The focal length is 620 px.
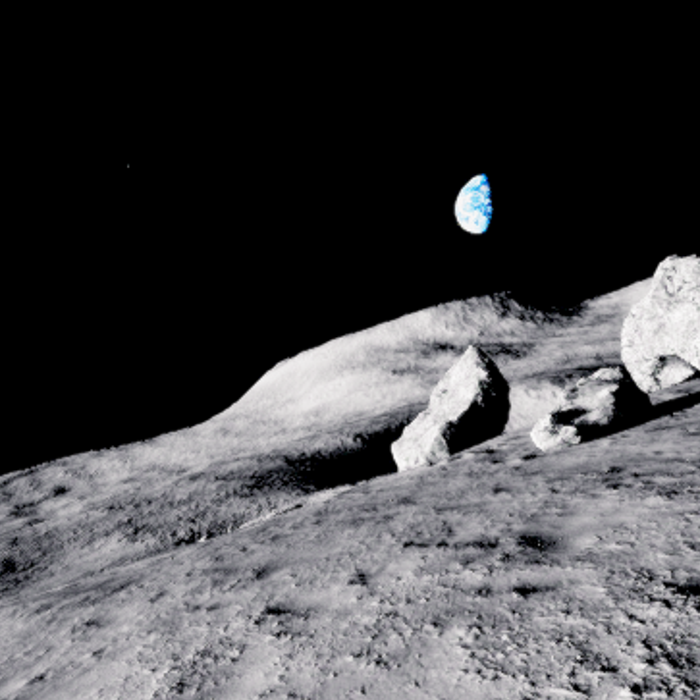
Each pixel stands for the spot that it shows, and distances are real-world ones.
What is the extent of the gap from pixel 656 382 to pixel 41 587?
2456 inches

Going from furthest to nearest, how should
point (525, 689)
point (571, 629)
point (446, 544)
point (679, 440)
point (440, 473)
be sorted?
point (440, 473)
point (679, 440)
point (446, 544)
point (571, 629)
point (525, 689)

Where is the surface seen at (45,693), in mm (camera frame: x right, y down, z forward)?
(-3227, 3664, 5878)

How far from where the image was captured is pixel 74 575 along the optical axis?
65.0 m

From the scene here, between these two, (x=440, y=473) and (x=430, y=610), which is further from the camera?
(x=440, y=473)

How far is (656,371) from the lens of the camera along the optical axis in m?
29.0

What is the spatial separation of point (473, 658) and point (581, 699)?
94 centimetres

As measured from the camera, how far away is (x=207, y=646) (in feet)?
19.2

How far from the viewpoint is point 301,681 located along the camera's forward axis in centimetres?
436

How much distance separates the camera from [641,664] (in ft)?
11.3

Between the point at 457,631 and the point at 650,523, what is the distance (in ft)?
8.21

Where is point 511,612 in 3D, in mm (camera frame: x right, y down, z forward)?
(1214, 2042, 4681)

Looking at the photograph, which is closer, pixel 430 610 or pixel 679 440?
pixel 430 610

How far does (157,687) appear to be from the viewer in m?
5.10

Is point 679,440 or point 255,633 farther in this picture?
point 679,440

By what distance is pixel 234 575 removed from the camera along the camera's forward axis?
899 cm

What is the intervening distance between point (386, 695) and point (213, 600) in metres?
4.59

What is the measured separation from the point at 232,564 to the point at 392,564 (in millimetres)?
4104

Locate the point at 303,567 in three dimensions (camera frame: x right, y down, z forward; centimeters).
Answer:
(-66, 306, 820)

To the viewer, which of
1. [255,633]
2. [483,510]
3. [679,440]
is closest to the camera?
[255,633]

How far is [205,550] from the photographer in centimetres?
1338

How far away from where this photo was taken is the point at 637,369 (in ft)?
96.6

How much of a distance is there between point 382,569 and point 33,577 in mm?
80486
